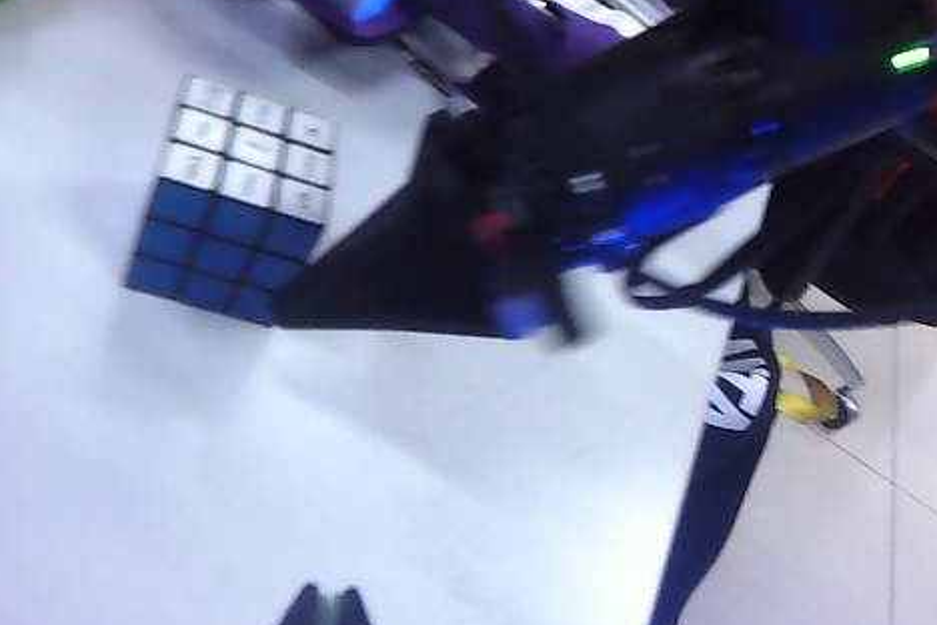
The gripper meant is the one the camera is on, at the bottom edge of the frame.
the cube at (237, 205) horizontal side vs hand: left
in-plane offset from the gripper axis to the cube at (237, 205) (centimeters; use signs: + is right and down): [-5.0, 5.2]
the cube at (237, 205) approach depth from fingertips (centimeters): 19.2
